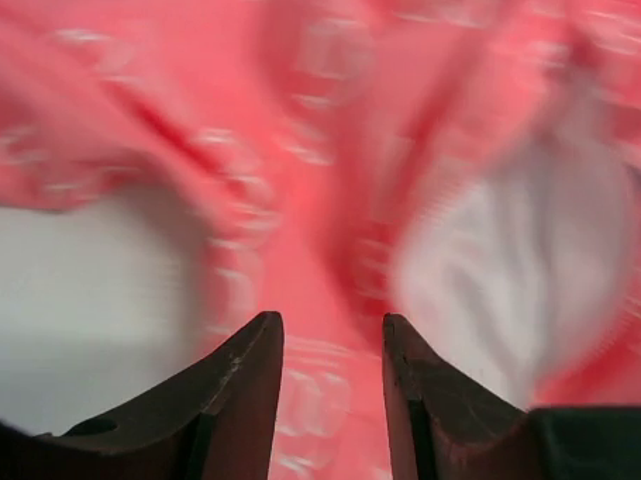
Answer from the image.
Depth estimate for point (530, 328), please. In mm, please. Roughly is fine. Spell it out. Three hundred five millimetres
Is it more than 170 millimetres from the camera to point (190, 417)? No
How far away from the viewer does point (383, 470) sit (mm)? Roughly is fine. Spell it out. Two hundred sixty-eight millimetres
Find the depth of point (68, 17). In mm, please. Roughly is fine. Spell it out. Two hundred eighteen millimetres
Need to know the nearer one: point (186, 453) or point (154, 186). Point (186, 453)
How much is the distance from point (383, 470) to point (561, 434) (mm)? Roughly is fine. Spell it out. Two hundred fifty-eight millimetres
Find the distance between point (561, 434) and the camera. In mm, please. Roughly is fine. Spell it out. Thirty-two millimetres
